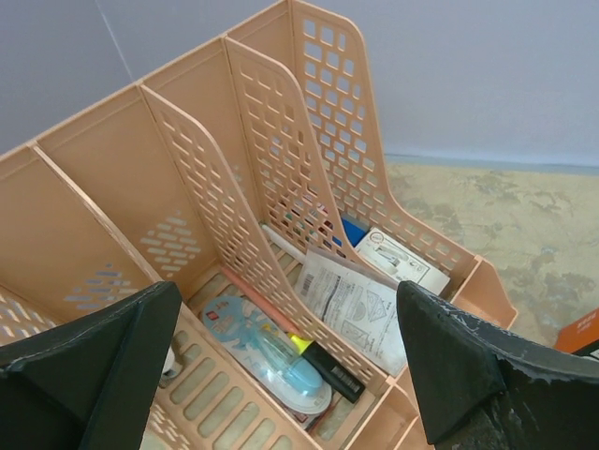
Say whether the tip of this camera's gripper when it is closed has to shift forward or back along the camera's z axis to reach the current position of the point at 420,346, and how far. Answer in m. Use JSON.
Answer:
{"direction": "back", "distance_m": 0.031}

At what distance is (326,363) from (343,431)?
0.069m

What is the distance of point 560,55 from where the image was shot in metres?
0.447

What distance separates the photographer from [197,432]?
0.373 metres

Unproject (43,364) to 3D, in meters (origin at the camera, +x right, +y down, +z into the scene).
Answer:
(-0.052, 0.027, 0.071)

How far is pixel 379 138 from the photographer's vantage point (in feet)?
1.192

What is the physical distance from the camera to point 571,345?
1.205 feet

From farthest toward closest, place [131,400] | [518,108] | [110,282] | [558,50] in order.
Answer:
[518,108]
[558,50]
[110,282]
[131,400]

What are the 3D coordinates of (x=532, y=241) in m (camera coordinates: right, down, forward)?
(0.309, 0.018, 0.489)

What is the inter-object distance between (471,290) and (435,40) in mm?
309

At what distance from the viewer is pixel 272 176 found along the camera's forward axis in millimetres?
397

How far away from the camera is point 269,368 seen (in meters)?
0.369

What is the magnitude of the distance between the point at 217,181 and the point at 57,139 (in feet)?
0.352

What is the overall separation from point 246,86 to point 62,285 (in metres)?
0.230

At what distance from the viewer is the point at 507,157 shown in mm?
573

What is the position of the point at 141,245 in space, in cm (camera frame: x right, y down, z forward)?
(-15.9, 1.7, 35.6)

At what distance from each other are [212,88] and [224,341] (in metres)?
0.245

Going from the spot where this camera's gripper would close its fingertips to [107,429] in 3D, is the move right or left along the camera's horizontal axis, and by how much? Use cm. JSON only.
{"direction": "left", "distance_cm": 4.3}

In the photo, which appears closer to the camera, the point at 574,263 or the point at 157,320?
the point at 157,320

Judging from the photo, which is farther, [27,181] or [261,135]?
[261,135]

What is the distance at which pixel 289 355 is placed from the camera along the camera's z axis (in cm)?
37.5

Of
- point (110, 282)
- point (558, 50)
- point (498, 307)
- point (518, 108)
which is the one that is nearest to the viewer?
point (110, 282)

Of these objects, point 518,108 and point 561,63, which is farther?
point 518,108

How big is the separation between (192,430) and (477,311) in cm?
34.8

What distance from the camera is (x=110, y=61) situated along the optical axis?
0.493 m

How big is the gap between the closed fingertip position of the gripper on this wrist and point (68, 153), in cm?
20.0

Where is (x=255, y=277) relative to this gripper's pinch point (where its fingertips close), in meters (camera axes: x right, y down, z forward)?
(-0.048, 0.031, 0.265)
